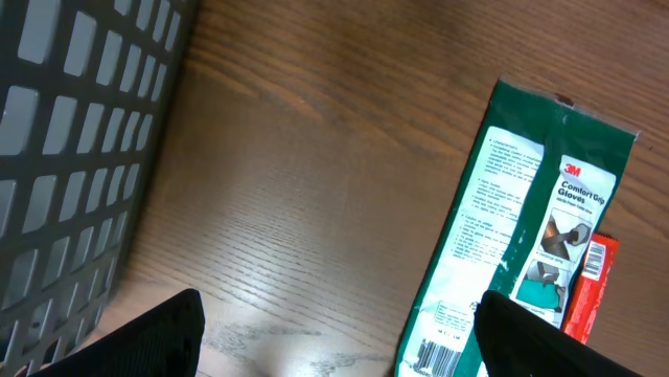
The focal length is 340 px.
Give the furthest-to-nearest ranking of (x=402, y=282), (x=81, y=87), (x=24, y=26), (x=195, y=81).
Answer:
(x=402, y=282)
(x=195, y=81)
(x=81, y=87)
(x=24, y=26)

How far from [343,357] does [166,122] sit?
26.1 cm

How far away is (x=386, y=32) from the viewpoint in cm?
28.7

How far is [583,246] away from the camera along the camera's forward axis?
299mm

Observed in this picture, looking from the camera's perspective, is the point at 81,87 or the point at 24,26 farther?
the point at 81,87

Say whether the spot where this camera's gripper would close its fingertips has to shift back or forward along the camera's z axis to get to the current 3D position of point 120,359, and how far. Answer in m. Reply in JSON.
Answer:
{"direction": "back", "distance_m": 0.032}

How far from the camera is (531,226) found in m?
0.291

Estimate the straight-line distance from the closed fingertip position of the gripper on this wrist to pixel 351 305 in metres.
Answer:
0.225

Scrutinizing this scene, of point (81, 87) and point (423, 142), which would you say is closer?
point (81, 87)

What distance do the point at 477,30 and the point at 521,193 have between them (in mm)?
144

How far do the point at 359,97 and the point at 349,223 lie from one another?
4.29 inches

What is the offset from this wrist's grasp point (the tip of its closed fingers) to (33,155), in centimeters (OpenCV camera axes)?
(-12.4, -4.7, 4.3)

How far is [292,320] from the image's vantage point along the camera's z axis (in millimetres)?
307

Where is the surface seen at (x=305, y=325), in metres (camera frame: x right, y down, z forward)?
(-0.029, 0.124, 0.308)

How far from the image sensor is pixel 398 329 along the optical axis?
0.311 meters

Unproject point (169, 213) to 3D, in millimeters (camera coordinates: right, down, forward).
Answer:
(-145, 21, 294)

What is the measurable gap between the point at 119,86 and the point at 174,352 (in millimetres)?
160

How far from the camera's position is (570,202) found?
0.292 metres

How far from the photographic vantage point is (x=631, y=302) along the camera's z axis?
0.318 metres

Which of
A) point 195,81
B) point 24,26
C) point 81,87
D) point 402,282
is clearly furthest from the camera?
point 402,282

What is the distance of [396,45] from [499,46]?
0.090m

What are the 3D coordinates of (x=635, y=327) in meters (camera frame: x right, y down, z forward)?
(0.284, 0.132, 0.321)

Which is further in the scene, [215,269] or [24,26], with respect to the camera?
[215,269]

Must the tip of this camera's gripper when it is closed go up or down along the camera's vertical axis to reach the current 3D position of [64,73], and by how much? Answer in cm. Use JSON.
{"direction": "up", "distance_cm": 8.2}

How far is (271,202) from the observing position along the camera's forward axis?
0.296 meters

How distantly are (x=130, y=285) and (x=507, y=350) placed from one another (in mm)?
317

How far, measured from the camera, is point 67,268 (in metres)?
0.190
